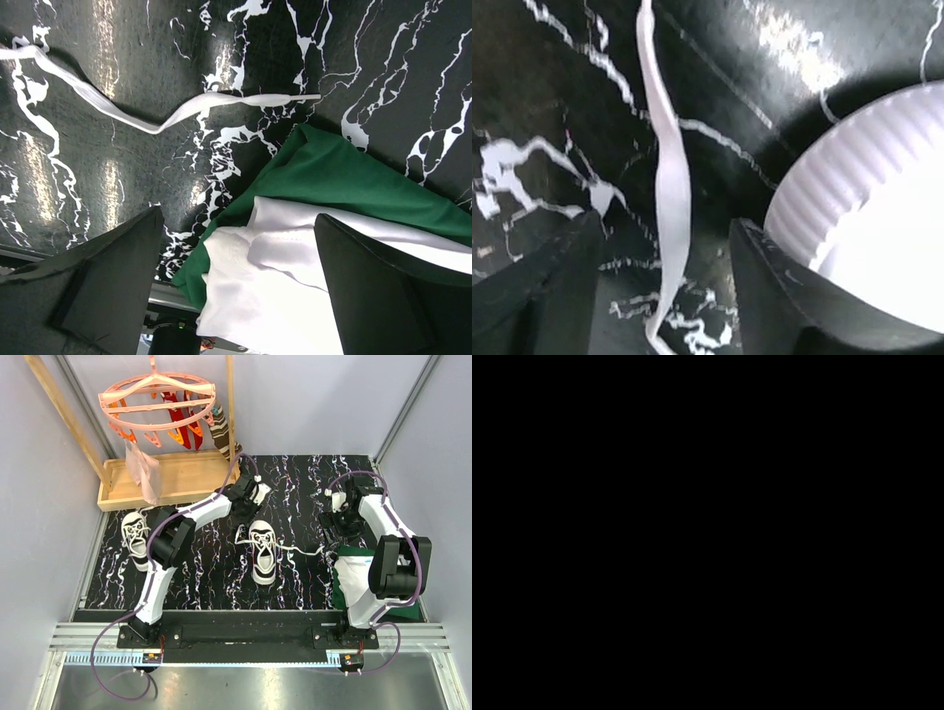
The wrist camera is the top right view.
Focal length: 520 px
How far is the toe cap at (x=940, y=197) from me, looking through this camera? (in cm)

Approximately 11.4 cm.

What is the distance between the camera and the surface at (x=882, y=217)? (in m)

Approximately 0.114 m.

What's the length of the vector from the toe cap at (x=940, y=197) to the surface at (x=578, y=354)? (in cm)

Approximately 8.4 cm.

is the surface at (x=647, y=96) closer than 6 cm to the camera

No.

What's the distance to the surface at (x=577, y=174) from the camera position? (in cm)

Approximately 14.8 cm.

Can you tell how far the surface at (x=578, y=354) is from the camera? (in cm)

Approximately 11.0 cm.

